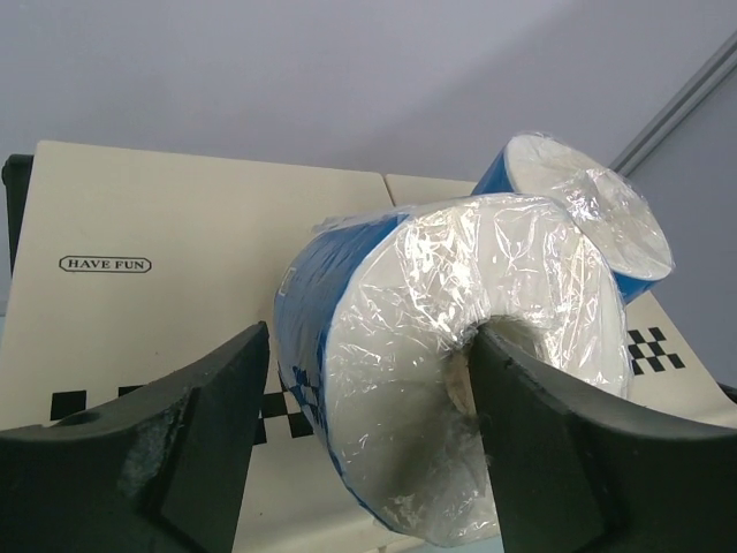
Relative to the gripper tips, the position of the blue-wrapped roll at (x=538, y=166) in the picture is higher.
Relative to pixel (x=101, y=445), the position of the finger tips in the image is higher.
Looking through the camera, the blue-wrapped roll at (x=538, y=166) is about 9.7 inches away.
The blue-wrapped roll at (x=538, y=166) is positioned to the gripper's right.
